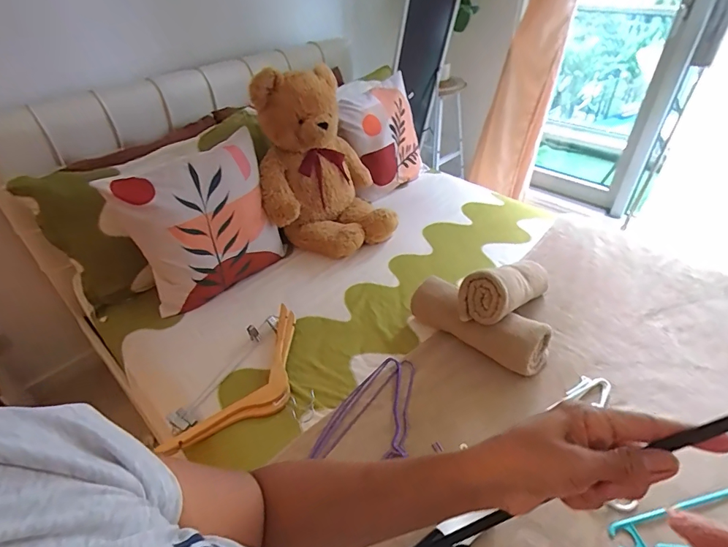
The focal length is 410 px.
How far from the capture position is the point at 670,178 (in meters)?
1.819

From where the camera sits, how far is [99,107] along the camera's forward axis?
48.26 inches

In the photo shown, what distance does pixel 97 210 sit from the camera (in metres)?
1.004

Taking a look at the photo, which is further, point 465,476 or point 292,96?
point 292,96

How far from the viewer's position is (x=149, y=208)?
1013 millimetres

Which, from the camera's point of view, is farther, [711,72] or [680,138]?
[680,138]

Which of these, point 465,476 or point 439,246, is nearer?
point 465,476

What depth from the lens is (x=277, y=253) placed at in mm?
1262

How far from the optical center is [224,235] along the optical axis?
3.575 ft

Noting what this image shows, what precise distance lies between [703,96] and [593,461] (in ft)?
6.628

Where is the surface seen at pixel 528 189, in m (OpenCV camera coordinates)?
(0.933, -0.480, 2.320)

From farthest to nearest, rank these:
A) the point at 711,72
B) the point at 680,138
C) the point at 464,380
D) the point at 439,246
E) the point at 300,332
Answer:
the point at 680,138, the point at 711,72, the point at 439,246, the point at 300,332, the point at 464,380

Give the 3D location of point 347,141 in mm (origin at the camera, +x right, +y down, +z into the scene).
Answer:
(-56, -446, 1381)

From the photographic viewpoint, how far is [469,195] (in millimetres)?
1509

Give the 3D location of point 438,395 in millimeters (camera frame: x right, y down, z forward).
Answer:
(159, 262, 877)

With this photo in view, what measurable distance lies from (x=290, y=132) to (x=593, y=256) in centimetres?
95.1

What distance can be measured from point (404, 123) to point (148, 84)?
895 millimetres

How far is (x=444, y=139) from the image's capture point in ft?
7.422

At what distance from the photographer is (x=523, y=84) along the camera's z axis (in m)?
1.784

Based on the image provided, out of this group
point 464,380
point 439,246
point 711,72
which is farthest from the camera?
point 711,72

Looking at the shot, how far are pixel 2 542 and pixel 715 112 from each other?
226.5 cm

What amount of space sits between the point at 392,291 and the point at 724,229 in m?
1.663

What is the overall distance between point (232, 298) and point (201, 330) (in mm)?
121
